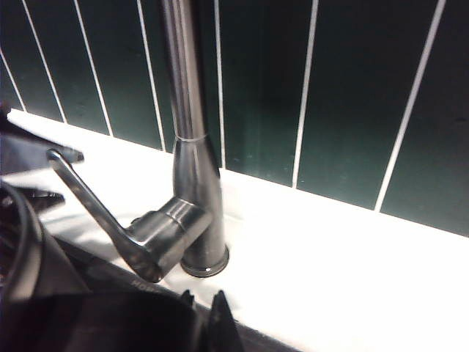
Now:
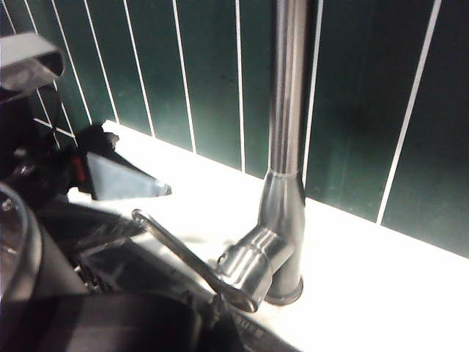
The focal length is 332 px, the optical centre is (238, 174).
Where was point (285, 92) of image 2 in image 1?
[179, 50]
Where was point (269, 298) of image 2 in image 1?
[193, 269]
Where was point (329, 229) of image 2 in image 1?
[251, 199]
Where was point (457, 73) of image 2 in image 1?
[345, 31]
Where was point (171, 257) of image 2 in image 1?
[90, 245]
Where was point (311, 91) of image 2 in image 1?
[217, 59]
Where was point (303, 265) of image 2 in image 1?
[230, 237]
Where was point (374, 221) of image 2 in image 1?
[290, 185]
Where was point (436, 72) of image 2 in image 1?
[326, 31]
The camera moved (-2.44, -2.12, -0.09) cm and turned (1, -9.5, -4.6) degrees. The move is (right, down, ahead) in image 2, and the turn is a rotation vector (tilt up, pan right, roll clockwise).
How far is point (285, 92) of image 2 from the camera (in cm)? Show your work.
Same point in image 1: (179, 50)
Lens distortion: small
Corrected for the turn = (179, 50) rotated by (-1, 9.5, 4.6) degrees = (244, 56)
Parallax in x = 244 - 285 = -41 px
Pixels from centre = 244 - 238 = 6 px
Depth = (focal length · move right - pixels from centre · move ahead) / parallax = (332 · (-2.44) - 6 · (-0.09)) / (-41) = (-810.08 - (-0.54)) / (-41) = -809.54 / (-41) = 19.7 cm
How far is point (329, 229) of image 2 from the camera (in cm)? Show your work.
Same point in image 1: (251, 199)
Lens distortion: small
Corrected for the turn = (251, 199) rotated by (-1, 9.5, 4.6) degrees = (305, 209)
Parallax in x = 305 - 329 = -24 px
Pixels from centre = 305 - 238 = 67 px
Depth = (focal length · move right - pixels from centre · move ahead) / parallax = (332 · (-2.44) - 67 · (-0.09)) / (-24) = (-810.08 - (-6.03)) / (-24) = -804.05 / (-24) = 33.5 cm
